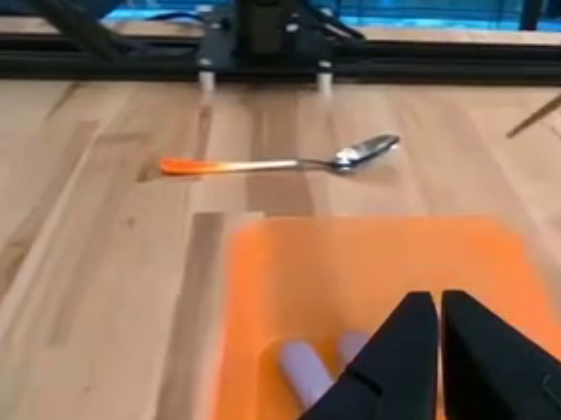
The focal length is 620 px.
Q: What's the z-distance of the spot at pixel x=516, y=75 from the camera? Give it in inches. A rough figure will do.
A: 24
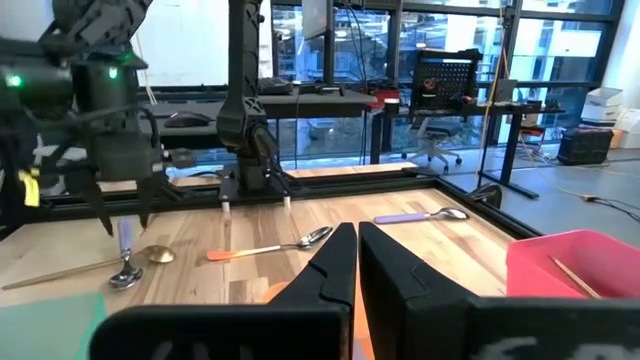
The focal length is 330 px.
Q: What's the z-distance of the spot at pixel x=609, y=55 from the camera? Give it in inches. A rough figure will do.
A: 175
